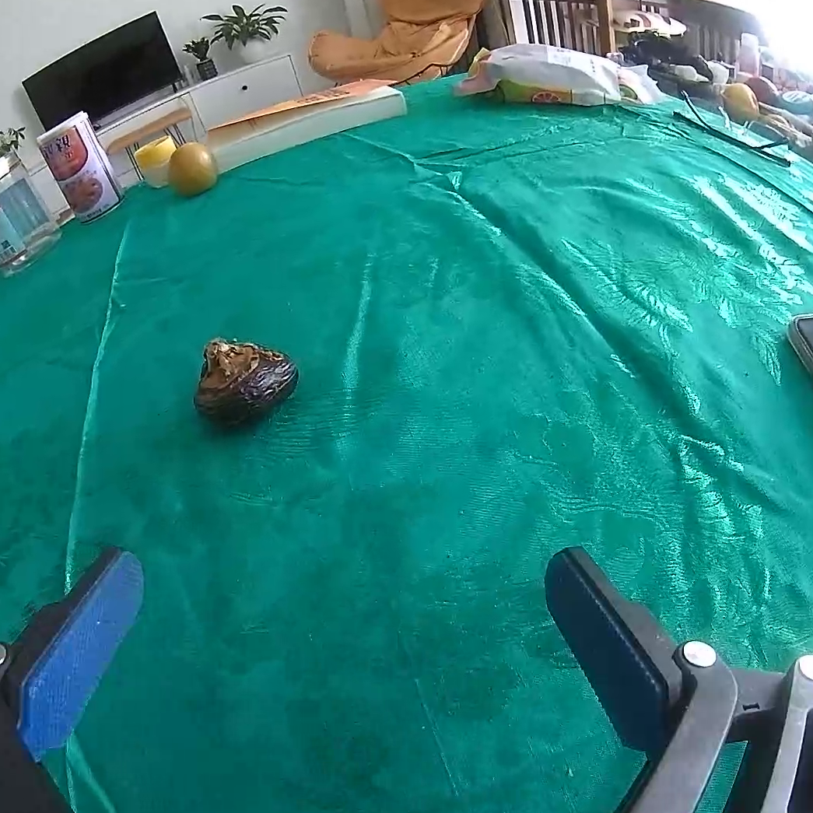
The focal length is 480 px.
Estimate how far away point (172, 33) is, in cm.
193.8
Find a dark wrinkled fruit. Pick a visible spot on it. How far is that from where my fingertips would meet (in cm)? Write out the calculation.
Where the fingertips would meet: pixel (345, 545), depth ≈ 12.9 cm
Dark wrinkled fruit: pixel (245, 382), depth ≈ 17.2 cm
Forward = object depth - fingertip depth = 17.2 - 12.9 = 4.3 cm
Right of the fingertips ≈ -3.6 cm
Down from the fingertips ≈ -4.8 cm
Distance = √(forward² + right² + down²) = √(4.3² + (-3.6)² + (-4.8)²) = 7.4 cm
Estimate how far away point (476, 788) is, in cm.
9.0
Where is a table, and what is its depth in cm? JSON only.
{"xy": [490, 314], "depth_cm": 19.6}
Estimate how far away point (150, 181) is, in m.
0.456
